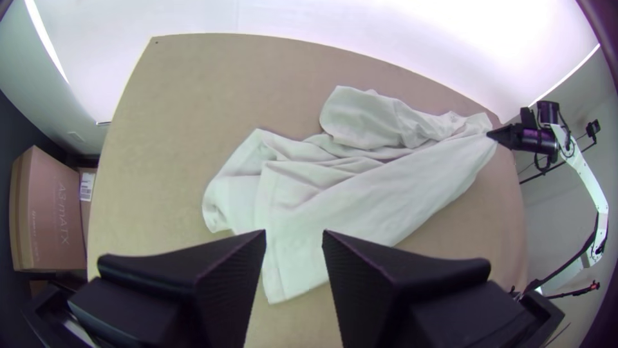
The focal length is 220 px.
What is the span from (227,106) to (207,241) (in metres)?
0.214

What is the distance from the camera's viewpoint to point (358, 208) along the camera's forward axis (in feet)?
1.009

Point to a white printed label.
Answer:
[87, 185]

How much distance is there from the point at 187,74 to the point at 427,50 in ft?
1.917

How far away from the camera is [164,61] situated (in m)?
0.344

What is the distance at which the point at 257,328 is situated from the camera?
0.808 ft

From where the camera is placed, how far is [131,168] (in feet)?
0.897

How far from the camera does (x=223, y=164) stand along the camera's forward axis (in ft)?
1.015

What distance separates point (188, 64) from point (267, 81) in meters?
0.163

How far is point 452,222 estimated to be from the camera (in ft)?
1.228

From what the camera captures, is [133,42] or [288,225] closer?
[288,225]

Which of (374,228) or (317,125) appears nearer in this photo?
(374,228)

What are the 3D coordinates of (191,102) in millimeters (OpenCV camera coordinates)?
(-172, -123, 329)

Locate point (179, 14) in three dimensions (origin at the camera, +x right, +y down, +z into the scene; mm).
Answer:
(-250, -352, 336)

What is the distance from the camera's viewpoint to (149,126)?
0.984 feet

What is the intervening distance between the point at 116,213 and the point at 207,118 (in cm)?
20.8

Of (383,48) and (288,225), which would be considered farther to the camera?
(383,48)

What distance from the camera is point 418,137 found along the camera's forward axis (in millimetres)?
377
